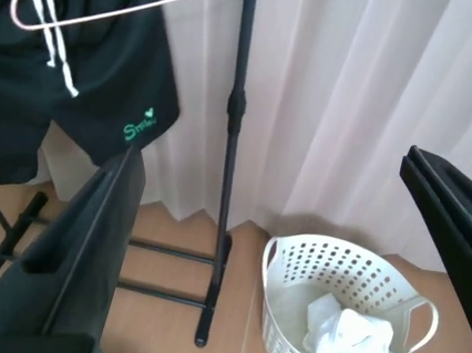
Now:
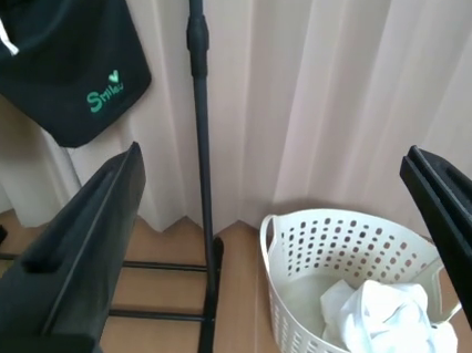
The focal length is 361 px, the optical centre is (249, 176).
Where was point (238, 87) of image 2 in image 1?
[267, 118]
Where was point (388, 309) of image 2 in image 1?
[358, 336]
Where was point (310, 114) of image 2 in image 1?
[327, 151]
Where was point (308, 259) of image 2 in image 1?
[303, 271]
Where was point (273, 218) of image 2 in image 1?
[277, 240]
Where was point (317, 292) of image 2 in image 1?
[306, 300]
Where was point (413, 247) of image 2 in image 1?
[395, 283]
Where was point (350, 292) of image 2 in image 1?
[334, 308]
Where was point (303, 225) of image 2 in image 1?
[303, 245]
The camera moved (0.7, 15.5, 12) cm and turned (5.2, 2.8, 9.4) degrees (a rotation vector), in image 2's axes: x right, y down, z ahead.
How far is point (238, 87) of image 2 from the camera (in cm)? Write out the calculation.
In image 1: (267, 118)
Lens distortion: small
With the camera's turn undone = (267, 118) rotated by (-5.2, -2.8, -9.4) degrees = (242, 150)
Shift in y = 150 - 87 = 63 px
Pixels from centre = 150 - 176 = -26 px
Depth = (focal length × move down - pixels from centre × move ahead) / shift = (361 × 15.5 - (-26) × 12) / 63 = (5595.5 - (-312)) / 63 = 5907.5 / 63 = 93.8 cm
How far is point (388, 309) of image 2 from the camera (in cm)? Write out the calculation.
In image 1: (358, 336)
Lens distortion: small
With the camera's turn undone = (358, 336) rotated by (-5.2, -2.8, -9.4) degrees = (371, 354)
Shift in y = 354 - 309 = 45 px
Pixels from centre = 354 - 176 = 178 px
Depth = (focal length × move down - pixels from centre × move ahead) / shift = (361 × 15.5 - 178 × 12) / 45 = (5595.5 - 2136) / 45 = 3459.5 / 45 = 76.9 cm
